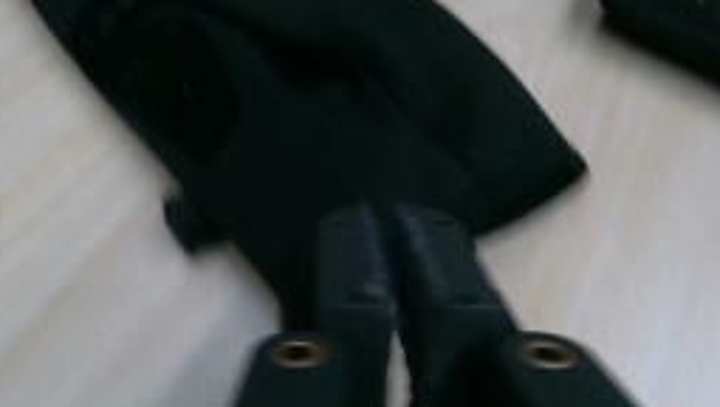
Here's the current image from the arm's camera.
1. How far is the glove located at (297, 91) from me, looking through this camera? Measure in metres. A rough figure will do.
0.15
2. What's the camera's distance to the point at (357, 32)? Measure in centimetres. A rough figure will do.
16
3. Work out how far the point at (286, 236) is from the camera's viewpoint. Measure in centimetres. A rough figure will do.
13
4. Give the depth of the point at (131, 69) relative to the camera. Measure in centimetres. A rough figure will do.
16
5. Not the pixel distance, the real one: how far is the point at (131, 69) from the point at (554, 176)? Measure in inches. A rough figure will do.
4
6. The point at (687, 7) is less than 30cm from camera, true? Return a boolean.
true
